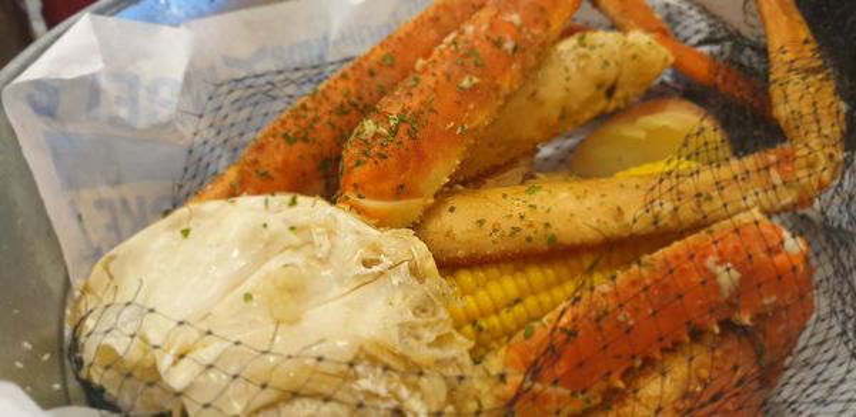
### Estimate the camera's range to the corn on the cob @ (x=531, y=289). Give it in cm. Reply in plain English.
The depth is 50.5cm.

